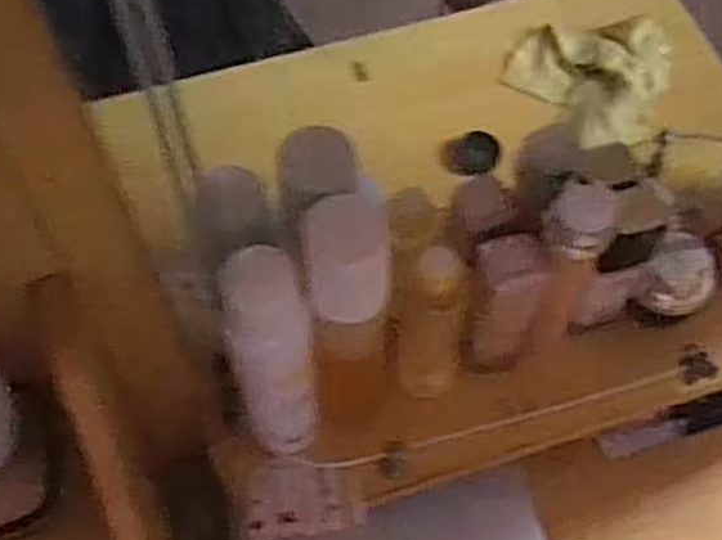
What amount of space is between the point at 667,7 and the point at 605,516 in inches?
19.52

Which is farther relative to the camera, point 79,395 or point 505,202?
point 505,202

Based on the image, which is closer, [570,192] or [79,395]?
[79,395]

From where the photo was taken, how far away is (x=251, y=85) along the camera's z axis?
0.817 meters

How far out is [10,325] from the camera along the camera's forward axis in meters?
0.422

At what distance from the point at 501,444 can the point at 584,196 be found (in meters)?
0.164

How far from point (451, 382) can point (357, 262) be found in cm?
15.2

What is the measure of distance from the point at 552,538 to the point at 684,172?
0.266 meters

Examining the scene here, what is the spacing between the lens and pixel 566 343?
0.575 meters

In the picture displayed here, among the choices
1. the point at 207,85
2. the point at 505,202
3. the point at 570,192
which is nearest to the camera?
the point at 570,192

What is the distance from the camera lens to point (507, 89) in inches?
33.06

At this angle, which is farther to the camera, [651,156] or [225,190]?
[651,156]

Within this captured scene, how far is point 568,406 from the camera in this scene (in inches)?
21.60

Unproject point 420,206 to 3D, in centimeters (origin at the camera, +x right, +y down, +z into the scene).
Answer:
(3.2, -3.5, 49.9)

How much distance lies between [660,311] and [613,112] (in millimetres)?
284

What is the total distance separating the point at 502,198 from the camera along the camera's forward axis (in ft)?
1.707

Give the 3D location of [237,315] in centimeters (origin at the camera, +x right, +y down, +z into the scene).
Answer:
(-6.0, 2.2, 44.2)

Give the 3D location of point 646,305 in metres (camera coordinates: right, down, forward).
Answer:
(0.177, 0.022, 0.566)

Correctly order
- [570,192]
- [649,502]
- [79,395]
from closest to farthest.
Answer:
[79,395], [570,192], [649,502]

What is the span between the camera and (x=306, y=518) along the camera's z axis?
0.518 m

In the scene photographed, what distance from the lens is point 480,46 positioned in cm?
86.2

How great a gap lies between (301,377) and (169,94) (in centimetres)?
40.2

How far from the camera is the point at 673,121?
0.800m
